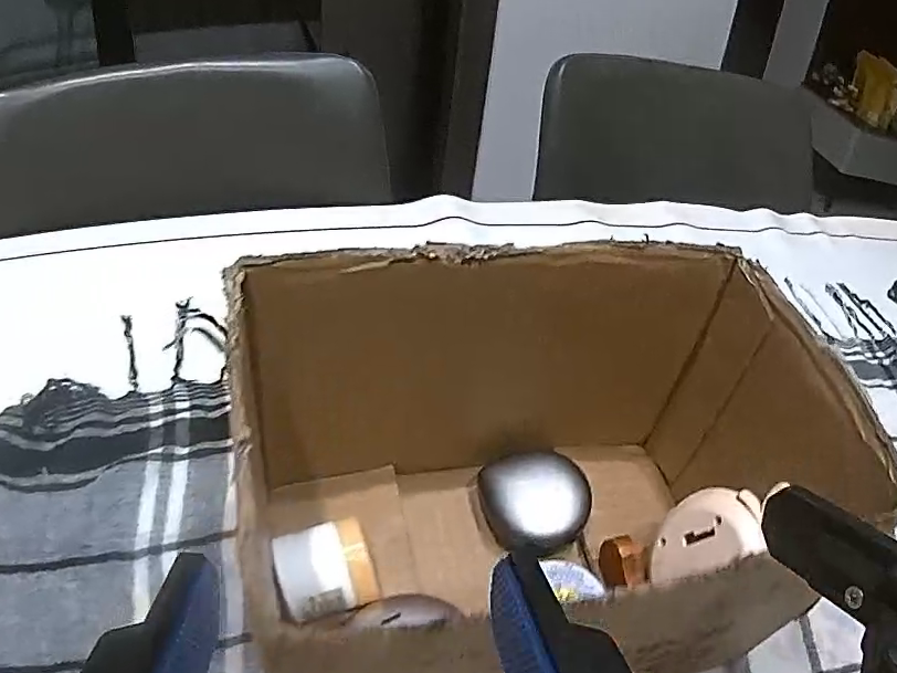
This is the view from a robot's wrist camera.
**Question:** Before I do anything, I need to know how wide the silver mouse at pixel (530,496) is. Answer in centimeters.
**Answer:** 5.5 centimeters.

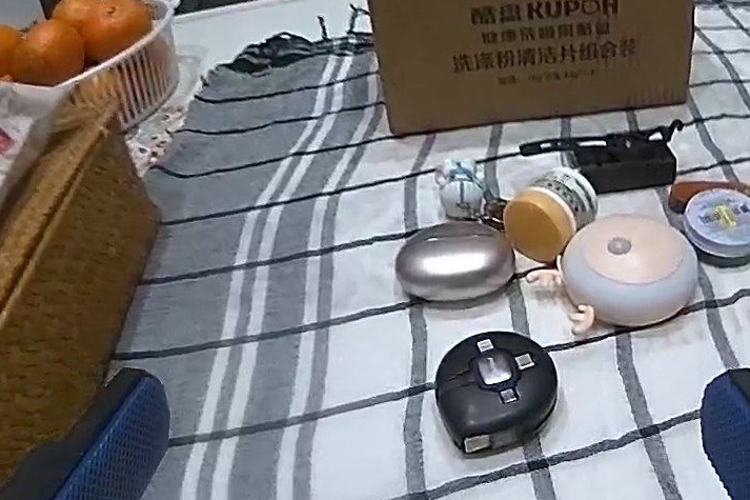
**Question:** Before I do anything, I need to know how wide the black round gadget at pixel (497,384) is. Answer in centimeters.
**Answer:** 5.2 centimeters.

